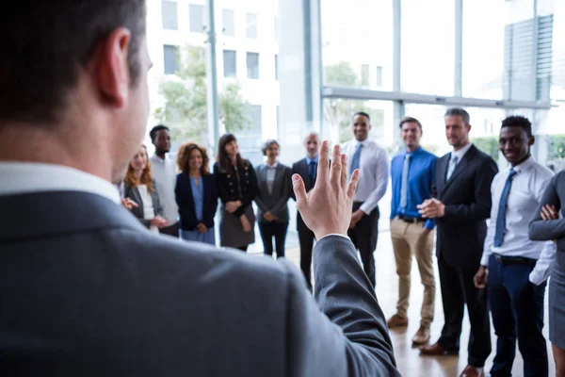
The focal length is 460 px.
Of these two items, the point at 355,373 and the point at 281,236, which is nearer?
the point at 355,373

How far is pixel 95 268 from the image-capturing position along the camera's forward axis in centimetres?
42

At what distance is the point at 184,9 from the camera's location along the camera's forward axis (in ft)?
20.4

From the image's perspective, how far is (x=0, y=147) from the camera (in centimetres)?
44

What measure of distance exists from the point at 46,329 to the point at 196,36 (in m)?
6.40

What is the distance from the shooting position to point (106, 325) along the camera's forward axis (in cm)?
41

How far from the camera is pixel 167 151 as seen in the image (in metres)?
4.62

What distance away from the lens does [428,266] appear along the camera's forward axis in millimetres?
3869

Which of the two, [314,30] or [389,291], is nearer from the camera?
[389,291]

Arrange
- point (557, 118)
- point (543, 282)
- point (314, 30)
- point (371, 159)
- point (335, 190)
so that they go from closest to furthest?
point (335, 190)
point (543, 282)
point (371, 159)
point (557, 118)
point (314, 30)

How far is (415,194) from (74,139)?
147 inches

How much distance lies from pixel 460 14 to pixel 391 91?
1827 mm

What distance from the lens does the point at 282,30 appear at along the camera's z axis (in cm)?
737

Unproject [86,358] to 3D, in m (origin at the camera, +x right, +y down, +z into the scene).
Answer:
(-0.17, 0.15, 0.40)

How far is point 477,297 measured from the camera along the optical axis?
3.13 meters

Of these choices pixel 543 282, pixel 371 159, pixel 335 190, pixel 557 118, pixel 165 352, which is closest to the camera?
pixel 165 352

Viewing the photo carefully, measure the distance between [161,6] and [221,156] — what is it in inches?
101

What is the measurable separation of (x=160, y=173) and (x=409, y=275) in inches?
98.6

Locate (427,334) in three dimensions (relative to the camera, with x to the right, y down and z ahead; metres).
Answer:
(1.13, 1.14, 3.61)

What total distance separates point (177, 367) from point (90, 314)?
0.09 m

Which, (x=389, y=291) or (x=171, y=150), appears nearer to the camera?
(x=389, y=291)

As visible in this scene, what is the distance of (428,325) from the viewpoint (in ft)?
12.0

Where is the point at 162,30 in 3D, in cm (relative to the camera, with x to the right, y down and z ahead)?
(-156, -205, 600)
